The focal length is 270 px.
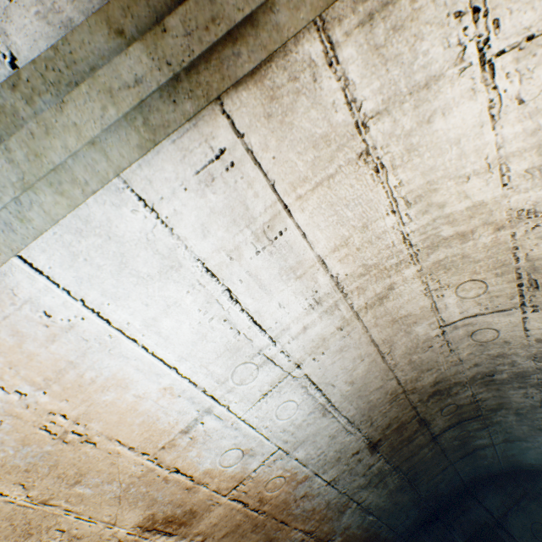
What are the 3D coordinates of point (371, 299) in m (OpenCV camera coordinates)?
(0.43, 0.12, 1.16)

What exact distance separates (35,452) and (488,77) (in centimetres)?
176

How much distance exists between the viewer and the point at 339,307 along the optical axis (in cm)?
114

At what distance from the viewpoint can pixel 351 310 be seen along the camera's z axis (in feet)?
3.82

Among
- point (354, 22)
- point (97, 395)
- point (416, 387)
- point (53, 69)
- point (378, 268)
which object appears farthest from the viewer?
point (416, 387)

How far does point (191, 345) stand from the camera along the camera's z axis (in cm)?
97

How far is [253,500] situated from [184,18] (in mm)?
1909

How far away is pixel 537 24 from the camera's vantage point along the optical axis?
0.62 meters

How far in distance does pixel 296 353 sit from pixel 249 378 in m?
0.22

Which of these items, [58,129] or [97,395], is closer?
[58,129]

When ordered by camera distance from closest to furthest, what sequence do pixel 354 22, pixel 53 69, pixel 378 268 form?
pixel 53 69 < pixel 354 22 < pixel 378 268

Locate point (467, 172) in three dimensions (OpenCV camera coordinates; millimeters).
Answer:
(627, -316, 867)

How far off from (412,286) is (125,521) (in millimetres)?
1559

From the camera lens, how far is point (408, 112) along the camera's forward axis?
0.79m

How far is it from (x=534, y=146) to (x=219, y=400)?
1344 mm

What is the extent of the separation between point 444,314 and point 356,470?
111cm

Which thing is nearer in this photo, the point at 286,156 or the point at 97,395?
the point at 286,156

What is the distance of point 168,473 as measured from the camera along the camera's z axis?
44.6 inches

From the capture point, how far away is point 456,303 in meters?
1.22

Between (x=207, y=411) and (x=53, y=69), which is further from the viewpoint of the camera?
(x=207, y=411)

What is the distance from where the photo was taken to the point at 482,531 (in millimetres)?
2064

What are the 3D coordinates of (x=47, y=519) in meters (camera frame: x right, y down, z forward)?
(-0.83, 0.92, 1.00)

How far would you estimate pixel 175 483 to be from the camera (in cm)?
116
